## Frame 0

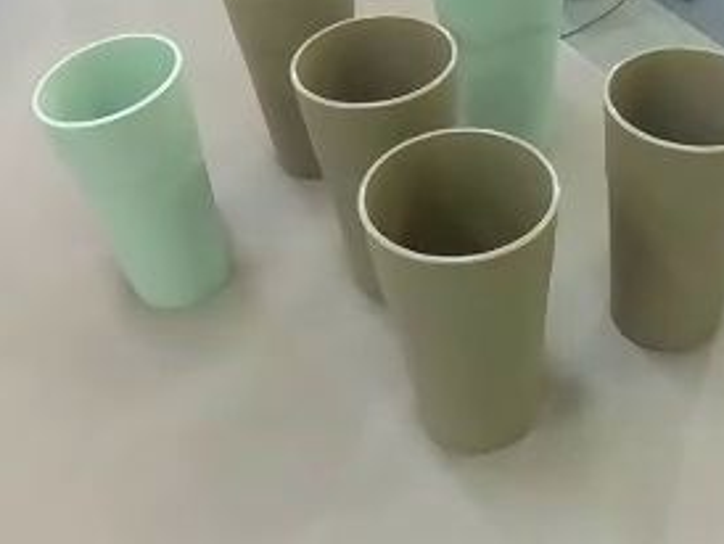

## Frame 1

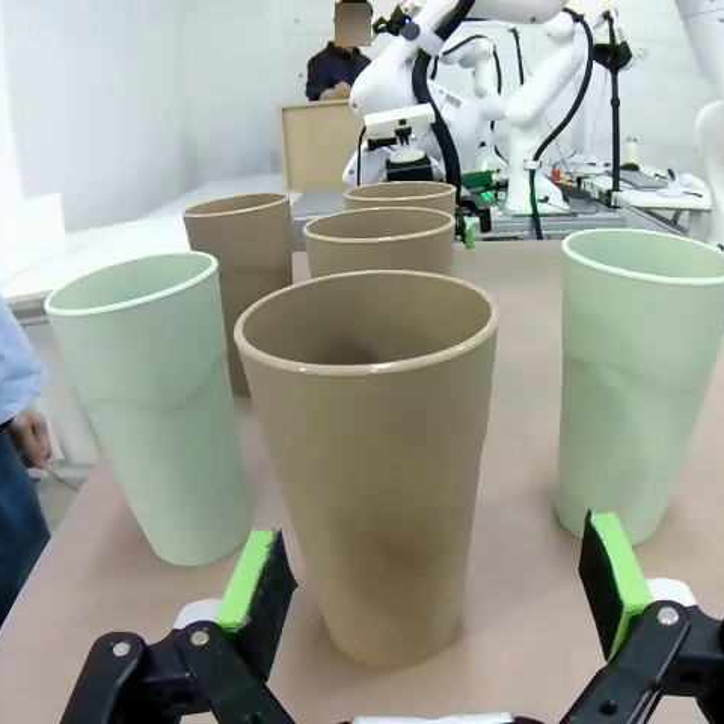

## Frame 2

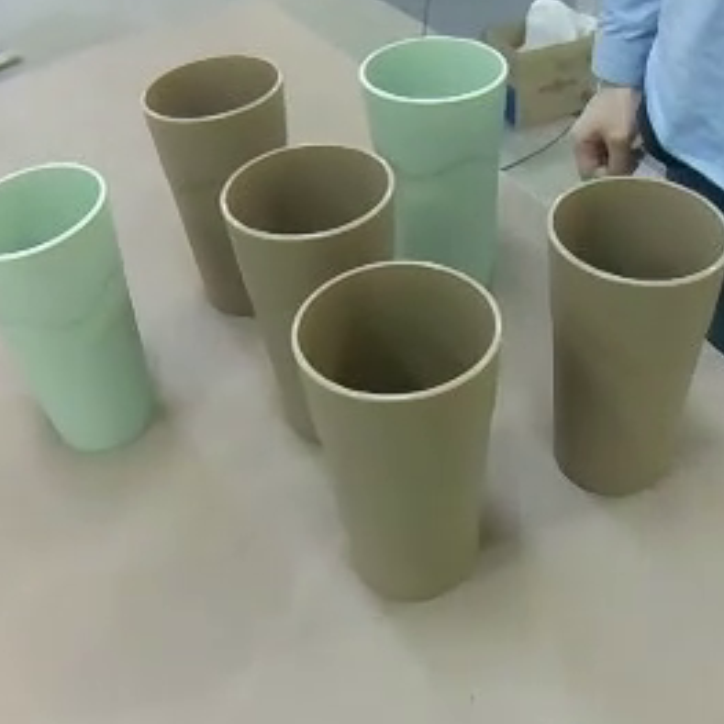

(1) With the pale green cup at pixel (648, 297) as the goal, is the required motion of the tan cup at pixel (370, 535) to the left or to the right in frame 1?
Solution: right
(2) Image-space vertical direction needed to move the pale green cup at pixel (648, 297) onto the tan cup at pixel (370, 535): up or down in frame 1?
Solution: down
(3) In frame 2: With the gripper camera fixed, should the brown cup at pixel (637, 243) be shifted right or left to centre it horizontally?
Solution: left
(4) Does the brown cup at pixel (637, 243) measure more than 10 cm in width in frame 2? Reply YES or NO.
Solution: NO
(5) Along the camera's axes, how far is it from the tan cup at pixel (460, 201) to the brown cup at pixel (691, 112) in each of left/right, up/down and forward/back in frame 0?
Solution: 12.1 cm to the right, then 5.6 cm up, then 3.2 cm forward
